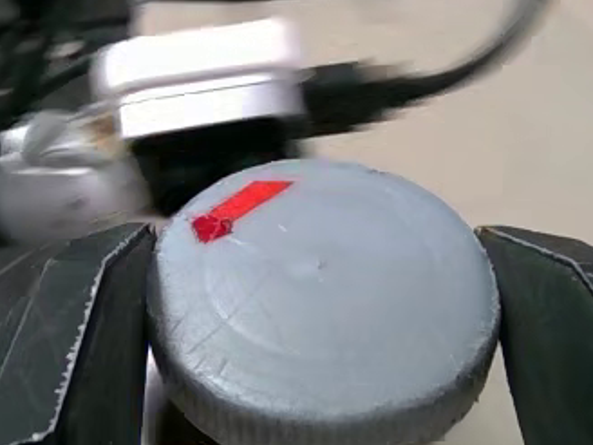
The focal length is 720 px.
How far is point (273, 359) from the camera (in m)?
0.083
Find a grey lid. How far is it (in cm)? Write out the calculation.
Pixel: (326, 302)
Edge pixels: (150, 313), (498, 313)
Size in the image = 498 - 150 = 348 px
Physical size ≈ 4.3 cm
Depth = focal length · physical size / size in the image = 720 · 4.3 / 348 = 8.9 cm
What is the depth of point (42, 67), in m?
0.271
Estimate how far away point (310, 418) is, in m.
0.078
